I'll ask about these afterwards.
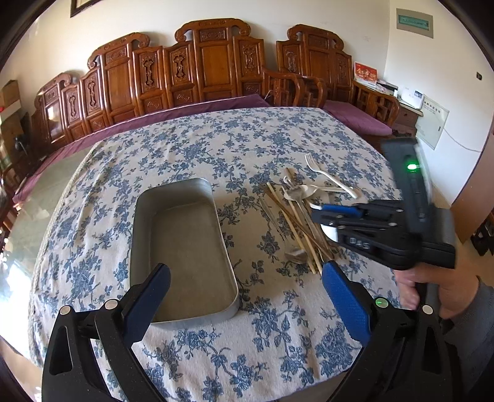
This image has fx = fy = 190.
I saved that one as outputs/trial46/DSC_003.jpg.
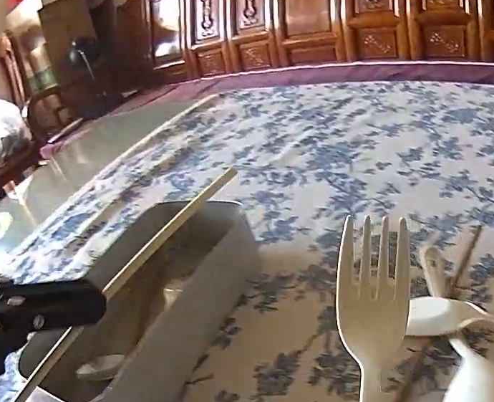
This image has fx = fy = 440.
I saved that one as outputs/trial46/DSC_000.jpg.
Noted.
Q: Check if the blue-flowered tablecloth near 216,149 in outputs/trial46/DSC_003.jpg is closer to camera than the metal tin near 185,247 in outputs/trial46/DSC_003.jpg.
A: no
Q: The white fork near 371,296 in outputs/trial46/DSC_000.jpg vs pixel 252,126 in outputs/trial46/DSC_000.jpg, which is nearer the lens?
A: white fork near 371,296 in outputs/trial46/DSC_000.jpg
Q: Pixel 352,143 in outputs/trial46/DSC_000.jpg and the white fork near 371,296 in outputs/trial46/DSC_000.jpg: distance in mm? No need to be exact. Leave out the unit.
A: 420
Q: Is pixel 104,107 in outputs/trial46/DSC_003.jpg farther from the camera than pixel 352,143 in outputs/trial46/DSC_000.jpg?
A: yes
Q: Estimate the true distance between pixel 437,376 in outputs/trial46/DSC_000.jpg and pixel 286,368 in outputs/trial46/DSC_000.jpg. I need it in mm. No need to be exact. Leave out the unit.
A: 98
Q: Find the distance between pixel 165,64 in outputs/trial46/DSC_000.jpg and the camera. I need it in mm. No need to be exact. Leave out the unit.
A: 1960
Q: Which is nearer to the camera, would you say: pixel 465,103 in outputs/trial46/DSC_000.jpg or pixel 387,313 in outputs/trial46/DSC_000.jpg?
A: pixel 387,313 in outputs/trial46/DSC_000.jpg
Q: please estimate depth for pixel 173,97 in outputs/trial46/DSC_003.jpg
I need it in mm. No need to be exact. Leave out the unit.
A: 1074
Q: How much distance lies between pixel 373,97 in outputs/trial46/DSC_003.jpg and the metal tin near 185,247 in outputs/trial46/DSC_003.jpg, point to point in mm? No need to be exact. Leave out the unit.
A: 1590
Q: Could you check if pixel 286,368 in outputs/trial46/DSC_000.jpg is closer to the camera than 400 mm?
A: yes
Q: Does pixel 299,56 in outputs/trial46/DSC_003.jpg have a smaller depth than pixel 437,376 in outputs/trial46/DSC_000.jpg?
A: no
